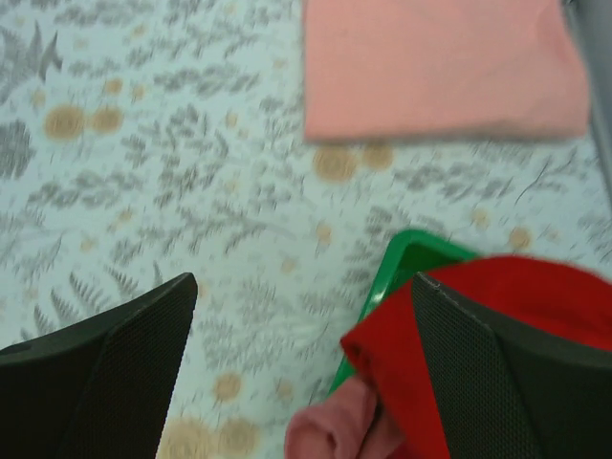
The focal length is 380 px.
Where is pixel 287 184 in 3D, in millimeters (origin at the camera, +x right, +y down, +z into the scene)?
(-17, -45, 340)

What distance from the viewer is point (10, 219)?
33.2 cm

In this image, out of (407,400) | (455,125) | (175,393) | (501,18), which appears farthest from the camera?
(501,18)

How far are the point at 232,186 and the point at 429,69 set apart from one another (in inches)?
8.17

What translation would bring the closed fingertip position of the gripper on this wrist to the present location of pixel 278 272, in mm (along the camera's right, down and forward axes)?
(-22, 13, 169)

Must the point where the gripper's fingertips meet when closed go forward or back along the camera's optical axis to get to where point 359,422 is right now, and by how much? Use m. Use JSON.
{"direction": "forward", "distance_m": 0.059}

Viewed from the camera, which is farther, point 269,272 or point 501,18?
point 501,18

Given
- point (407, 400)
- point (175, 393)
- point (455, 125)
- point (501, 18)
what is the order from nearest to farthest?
point (407, 400), point (175, 393), point (455, 125), point (501, 18)

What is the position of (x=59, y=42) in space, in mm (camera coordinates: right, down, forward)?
(-256, -198, 385)

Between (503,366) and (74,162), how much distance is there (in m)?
0.39

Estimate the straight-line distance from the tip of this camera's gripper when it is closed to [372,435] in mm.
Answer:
134

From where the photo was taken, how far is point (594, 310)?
0.21m

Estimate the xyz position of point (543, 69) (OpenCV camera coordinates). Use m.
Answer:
(0.211, -0.146, 0.330)

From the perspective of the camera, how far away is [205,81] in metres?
0.37

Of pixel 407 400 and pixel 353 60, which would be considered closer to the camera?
pixel 407 400

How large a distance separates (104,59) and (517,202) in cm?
42.4

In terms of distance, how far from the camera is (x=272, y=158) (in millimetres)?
347

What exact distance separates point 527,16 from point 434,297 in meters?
0.36

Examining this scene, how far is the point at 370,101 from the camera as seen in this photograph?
33.2cm

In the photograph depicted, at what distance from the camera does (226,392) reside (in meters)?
0.29

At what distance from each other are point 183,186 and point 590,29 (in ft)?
1.46

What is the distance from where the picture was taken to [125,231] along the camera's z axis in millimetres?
329

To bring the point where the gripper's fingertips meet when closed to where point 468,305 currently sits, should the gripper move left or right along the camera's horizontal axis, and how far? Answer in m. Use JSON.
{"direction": "right", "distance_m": 0.047}

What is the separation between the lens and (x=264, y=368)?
0.30 metres

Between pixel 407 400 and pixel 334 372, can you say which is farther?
pixel 334 372

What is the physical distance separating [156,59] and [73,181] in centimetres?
14.7

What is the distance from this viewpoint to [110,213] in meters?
0.33
